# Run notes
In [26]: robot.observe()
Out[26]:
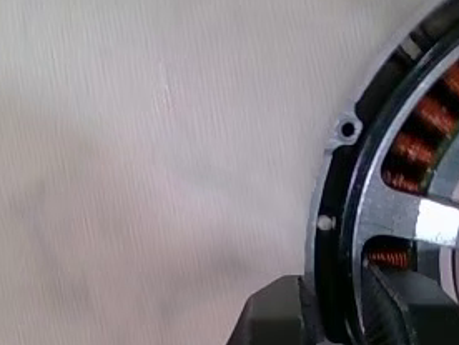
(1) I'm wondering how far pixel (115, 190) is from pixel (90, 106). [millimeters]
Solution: 18
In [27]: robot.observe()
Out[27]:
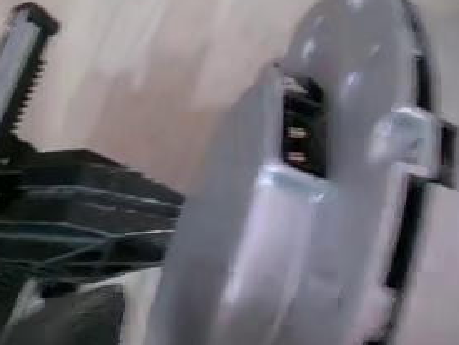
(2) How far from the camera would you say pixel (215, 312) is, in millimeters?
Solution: 89
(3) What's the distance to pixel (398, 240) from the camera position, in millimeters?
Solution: 67
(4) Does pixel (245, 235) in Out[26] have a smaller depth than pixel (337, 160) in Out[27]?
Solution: No
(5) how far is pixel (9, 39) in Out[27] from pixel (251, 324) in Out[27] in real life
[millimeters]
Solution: 144
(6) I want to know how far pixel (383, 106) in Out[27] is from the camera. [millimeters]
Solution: 75
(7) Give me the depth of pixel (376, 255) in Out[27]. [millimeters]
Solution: 66
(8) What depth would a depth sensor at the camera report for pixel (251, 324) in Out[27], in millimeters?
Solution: 84
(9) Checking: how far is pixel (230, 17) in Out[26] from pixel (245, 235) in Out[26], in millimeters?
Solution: 44
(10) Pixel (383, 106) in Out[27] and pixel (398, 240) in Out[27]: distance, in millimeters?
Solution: 17
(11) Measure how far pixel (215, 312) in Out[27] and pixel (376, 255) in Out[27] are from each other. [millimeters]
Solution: 30
